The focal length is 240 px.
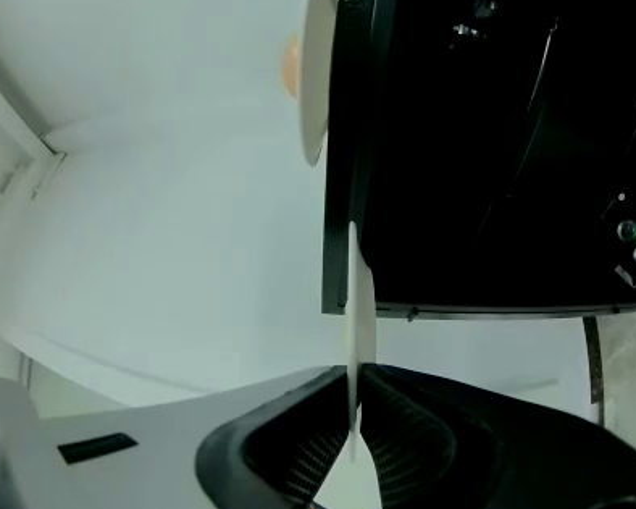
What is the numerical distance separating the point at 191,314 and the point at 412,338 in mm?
657

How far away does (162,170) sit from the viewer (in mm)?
923

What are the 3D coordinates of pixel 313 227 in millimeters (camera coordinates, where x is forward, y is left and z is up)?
(790, 14, 89)

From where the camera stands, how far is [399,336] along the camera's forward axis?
65.2cm

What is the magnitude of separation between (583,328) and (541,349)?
10.12 inches

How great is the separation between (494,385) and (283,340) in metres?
0.651

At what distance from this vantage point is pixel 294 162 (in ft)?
2.918

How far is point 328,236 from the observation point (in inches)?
8.38

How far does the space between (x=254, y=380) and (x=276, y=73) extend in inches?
37.12

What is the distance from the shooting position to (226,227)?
31.85 inches

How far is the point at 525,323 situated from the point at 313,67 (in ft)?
2.988

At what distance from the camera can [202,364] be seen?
0.656 m

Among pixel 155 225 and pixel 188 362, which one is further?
pixel 155 225

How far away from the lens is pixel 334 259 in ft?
0.752

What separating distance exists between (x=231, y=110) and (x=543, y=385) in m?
1.485

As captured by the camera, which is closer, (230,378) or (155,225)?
(230,378)

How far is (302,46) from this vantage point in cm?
9.3

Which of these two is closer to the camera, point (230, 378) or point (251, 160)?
point (230, 378)

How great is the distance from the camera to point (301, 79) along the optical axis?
10.3 centimetres

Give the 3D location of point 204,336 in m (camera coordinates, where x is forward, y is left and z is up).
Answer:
(0.685, 0.336, -0.238)

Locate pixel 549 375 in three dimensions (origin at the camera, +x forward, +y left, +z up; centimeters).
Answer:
(54.8, -75.6, -42.6)
